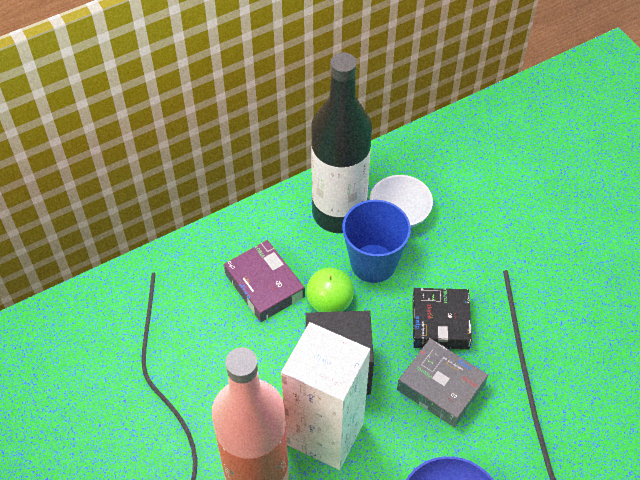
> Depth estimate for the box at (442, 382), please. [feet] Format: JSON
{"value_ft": 4.2}
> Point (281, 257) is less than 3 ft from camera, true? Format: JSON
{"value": false}
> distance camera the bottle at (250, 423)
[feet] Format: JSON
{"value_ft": 3.4}
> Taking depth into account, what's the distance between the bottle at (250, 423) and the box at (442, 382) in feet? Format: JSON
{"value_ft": 1.0}
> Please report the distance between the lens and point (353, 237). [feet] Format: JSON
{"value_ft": 4.5}
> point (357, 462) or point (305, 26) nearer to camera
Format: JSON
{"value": "point (357, 462)"}
